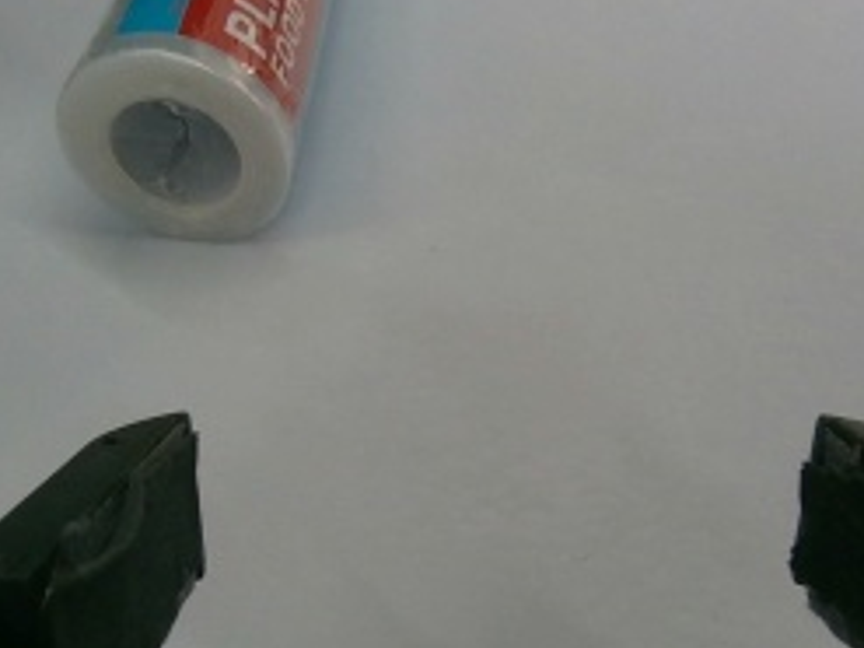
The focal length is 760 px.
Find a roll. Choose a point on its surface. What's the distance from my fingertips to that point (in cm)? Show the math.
Where the fingertips would meet: pixel (492, 457), depth ≈ 11.2 cm
Roll: pixel (183, 99), depth ≈ 19.2 cm
Ahead = object depth − fingertip depth = 19.2 − 11.2 = 8.0 cm
Right of the fingertips ≈ -7.2 cm
Down from the fingertips ≈ -8.6 cm
Total distance = √(ahead² + right² + down²) = √(8.0² + (-7.2)² + (-8.6)²) = 13.8 cm
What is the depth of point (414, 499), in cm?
18.2
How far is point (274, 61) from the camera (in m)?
0.200
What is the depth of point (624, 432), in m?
0.197
